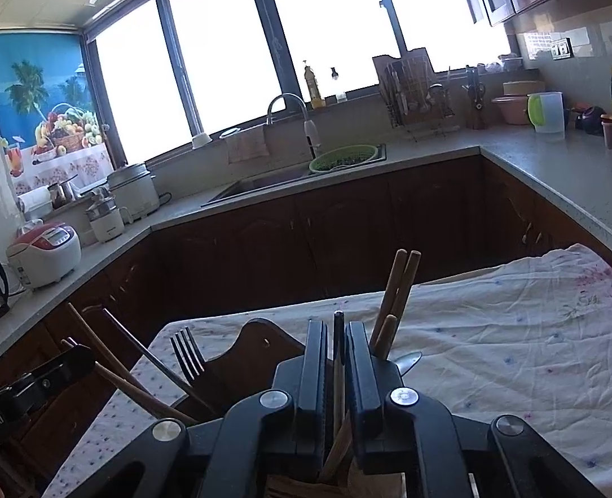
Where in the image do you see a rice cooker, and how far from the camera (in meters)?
(44,249), 1.001 meters

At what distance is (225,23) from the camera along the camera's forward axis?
1737mm

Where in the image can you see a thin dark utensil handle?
[338, 362]

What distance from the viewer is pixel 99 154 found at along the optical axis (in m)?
2.01

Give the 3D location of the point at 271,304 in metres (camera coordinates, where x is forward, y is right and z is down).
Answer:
(1.527, -0.153, 0.246)

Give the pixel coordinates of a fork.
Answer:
(188, 353)

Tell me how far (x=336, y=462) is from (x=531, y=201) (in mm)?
793

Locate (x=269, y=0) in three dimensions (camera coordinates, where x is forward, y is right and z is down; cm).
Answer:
(161.9, -23.1, -141.6)

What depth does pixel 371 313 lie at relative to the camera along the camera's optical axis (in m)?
0.48

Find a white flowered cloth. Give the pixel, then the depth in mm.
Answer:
(546, 350), 307 mm

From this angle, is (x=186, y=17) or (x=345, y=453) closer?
(x=345, y=453)

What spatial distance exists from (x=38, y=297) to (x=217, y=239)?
79.3 cm

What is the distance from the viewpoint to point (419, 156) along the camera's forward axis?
1156 millimetres

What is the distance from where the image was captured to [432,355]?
0.38 m

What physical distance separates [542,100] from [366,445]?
46.21 inches

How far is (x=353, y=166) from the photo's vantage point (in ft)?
4.19

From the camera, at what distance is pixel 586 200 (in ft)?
1.54

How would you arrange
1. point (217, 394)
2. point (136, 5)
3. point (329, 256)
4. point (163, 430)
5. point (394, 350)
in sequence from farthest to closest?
point (136, 5)
point (329, 256)
point (394, 350)
point (217, 394)
point (163, 430)

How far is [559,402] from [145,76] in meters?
2.51

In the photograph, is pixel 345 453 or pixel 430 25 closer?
pixel 345 453

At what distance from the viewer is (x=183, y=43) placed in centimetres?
183.0
